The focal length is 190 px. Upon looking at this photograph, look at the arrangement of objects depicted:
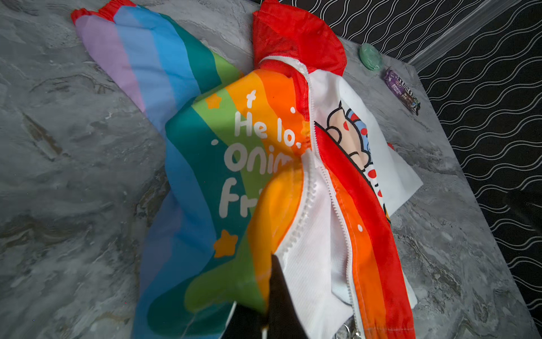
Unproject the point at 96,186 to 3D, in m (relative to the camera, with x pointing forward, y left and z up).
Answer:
(0.180, 0.162, -0.024)

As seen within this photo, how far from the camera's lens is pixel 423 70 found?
654 mm

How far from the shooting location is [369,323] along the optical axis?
0.233 m

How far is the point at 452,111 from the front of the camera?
58.0cm

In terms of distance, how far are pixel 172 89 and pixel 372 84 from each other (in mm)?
452

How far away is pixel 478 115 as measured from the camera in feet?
1.732

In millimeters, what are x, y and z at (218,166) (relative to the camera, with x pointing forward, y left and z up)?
(180, 46, -6)

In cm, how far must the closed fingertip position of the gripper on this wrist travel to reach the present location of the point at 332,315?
19.0

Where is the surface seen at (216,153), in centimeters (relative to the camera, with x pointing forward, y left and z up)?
(18.4, 4.9, 0.6)

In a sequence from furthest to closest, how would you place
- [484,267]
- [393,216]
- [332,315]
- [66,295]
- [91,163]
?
[484,267] > [393,216] > [332,315] > [91,163] > [66,295]

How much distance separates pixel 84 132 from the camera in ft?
0.624

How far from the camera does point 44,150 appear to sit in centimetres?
17.2

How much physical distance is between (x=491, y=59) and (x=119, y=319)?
0.890m

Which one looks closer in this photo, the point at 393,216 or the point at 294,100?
the point at 294,100

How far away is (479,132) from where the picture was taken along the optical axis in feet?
1.725

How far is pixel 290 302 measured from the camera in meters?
0.069

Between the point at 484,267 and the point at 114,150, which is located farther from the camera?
the point at 484,267

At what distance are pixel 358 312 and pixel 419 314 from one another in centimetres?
13.6

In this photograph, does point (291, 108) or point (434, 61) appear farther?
point (434, 61)

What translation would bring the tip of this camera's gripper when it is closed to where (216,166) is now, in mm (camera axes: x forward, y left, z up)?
(86, 47, 45)

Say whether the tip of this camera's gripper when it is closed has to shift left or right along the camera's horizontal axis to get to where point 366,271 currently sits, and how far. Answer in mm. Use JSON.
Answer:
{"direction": "right", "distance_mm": 125}

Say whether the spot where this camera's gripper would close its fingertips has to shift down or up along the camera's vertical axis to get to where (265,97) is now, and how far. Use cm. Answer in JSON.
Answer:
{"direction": "up", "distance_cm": 11.7}

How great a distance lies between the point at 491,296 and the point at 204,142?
604 mm

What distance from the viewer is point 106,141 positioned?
0.642ft

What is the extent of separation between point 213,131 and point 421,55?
0.778 meters

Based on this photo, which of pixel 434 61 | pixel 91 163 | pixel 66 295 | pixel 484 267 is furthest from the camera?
pixel 434 61

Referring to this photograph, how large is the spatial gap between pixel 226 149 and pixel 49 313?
0.582 feet
